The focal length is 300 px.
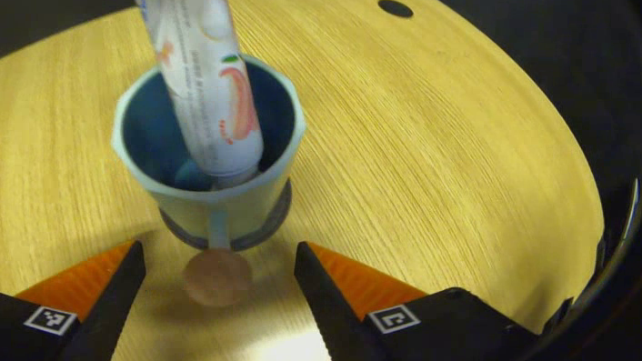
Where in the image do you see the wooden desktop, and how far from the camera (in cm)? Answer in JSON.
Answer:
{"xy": [436, 159], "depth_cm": 25.7}

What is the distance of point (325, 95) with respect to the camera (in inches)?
10.27

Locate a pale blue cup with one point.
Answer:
[209,177]

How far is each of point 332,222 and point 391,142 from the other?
0.319 feet

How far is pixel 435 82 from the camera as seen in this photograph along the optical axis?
30.1cm

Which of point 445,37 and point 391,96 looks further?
point 445,37

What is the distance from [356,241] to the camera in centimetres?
21.1

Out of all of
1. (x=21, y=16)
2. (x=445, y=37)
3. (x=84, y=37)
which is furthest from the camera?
(x=445, y=37)

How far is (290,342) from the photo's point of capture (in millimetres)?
170

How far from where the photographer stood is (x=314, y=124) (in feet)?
0.80

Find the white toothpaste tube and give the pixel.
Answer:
(191, 24)

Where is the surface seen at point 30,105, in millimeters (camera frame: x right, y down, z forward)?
(-297, -77, 179)

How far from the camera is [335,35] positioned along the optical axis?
0.31 metres

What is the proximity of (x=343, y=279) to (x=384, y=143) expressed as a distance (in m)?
0.16

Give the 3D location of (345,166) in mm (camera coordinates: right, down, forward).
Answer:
(19, -12, 233)

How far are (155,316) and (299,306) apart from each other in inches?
3.73

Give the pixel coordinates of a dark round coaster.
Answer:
(278, 221)

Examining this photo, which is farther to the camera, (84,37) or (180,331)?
(84,37)

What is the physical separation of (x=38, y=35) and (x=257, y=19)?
28.7cm

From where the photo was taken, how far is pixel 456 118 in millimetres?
284

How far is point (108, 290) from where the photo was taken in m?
0.08
